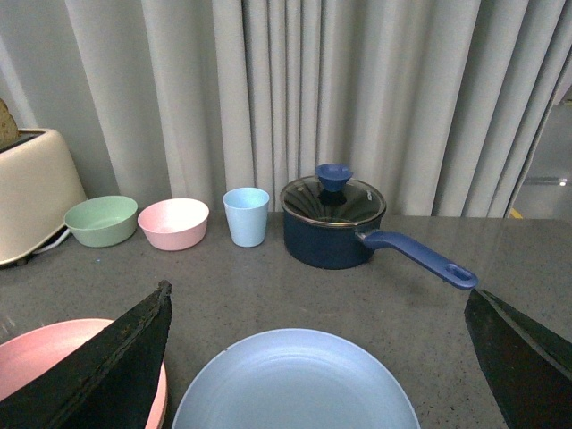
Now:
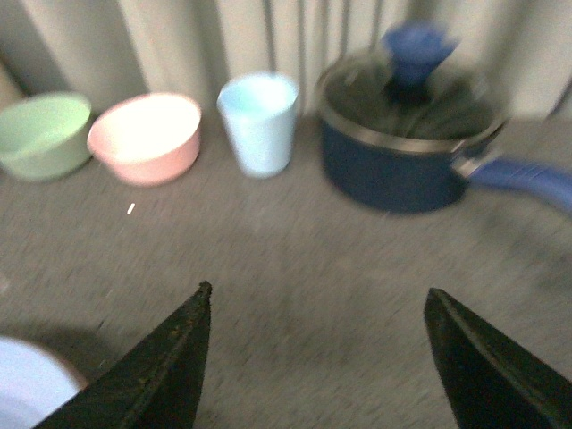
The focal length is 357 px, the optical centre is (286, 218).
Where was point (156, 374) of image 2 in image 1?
on the gripper
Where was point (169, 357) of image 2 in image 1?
on the gripper
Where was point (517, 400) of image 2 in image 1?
on the gripper
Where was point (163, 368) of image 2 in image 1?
on the gripper
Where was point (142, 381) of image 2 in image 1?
on the gripper
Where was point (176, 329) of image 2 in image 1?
on the gripper
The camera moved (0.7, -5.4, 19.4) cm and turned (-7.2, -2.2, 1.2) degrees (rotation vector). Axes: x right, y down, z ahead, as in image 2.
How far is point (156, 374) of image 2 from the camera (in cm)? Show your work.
Same point in image 1: it moves with the camera, so can't triangulate
Depth ≈ 6.6 cm
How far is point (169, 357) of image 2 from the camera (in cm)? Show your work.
Same point in image 1: it moves with the camera, so can't triangulate
Depth ≈ 7.0 cm
